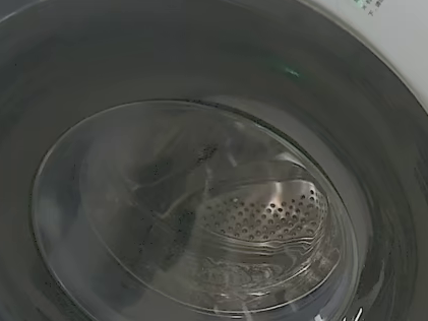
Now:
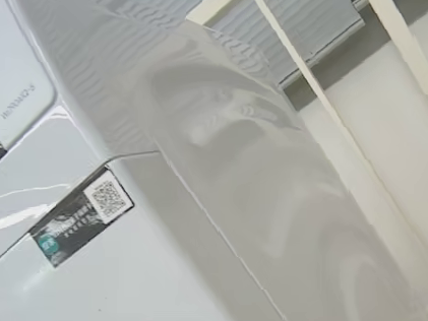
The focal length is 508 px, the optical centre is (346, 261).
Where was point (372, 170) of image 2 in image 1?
out of view
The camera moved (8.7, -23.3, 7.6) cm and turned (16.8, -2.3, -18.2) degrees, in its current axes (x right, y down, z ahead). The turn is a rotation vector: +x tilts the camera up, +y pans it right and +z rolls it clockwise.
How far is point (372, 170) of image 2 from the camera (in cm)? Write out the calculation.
Same point in image 1: out of view, so can't triangulate
Depth by eye ≈ 111.5 cm
